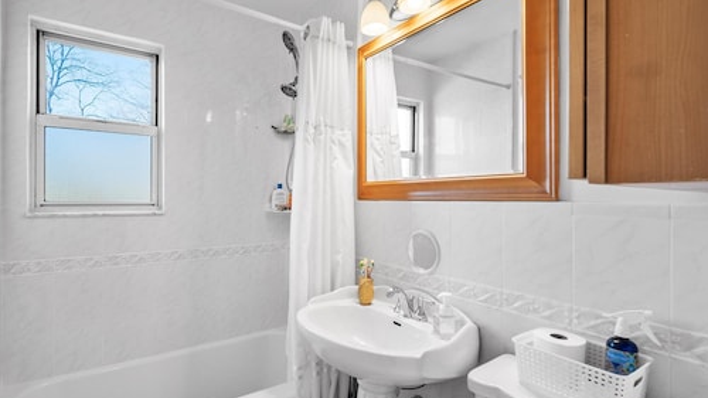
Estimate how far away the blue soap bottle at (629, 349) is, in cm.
81.5
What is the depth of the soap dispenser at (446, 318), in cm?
119.8
